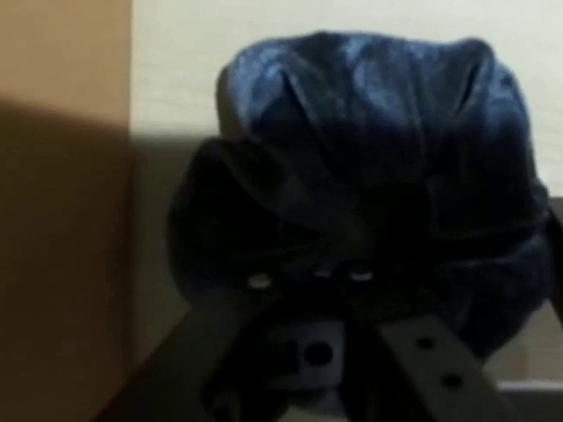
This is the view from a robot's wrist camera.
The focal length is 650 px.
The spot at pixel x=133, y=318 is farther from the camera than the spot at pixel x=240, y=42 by 2.5cm.
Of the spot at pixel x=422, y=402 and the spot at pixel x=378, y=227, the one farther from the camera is the spot at pixel x=378, y=227.
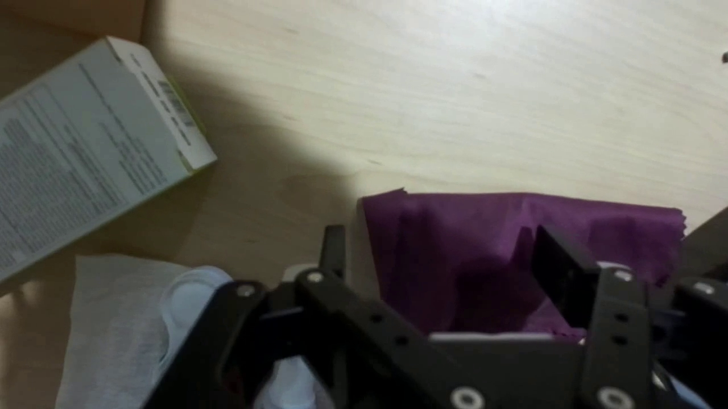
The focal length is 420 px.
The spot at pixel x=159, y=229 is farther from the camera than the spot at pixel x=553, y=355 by 9.3cm.
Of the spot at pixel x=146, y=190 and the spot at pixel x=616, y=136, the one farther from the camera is the spot at pixel x=616, y=136.
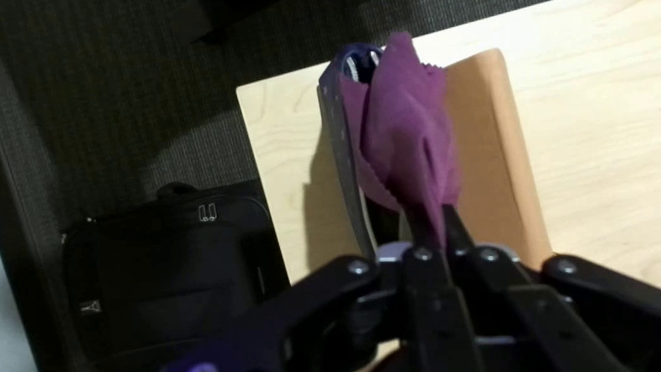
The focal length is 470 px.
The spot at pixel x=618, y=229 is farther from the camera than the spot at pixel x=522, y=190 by 6.0cm.
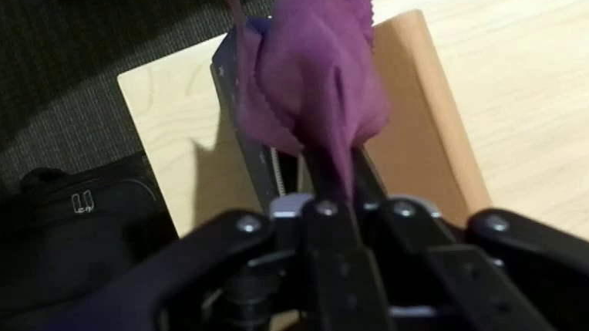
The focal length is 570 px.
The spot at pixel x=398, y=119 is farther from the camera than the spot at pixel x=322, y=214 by 21.5cm.
